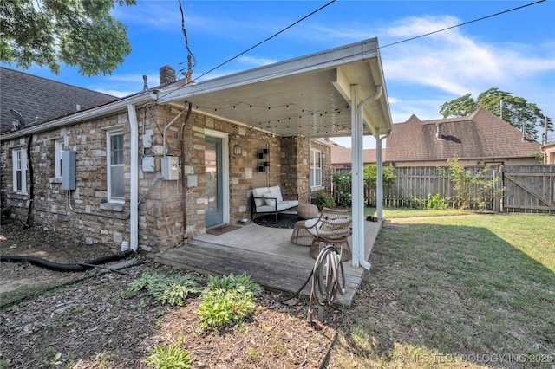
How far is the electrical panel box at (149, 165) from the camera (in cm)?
409.4
